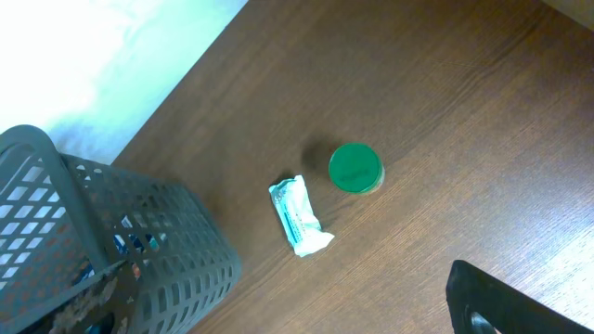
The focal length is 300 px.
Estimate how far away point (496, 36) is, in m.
0.426
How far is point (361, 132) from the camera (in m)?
0.477
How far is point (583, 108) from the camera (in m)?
0.381
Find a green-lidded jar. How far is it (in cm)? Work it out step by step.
Location: (355, 168)
Endpoints: (329, 168), (383, 168)
Size in the image = 383 - 329 = 54 px
Real size ≈ 7.0 cm
Distance = focal length × real size / size in the image = 300 × 7.0 / 54 = 38.9 cm
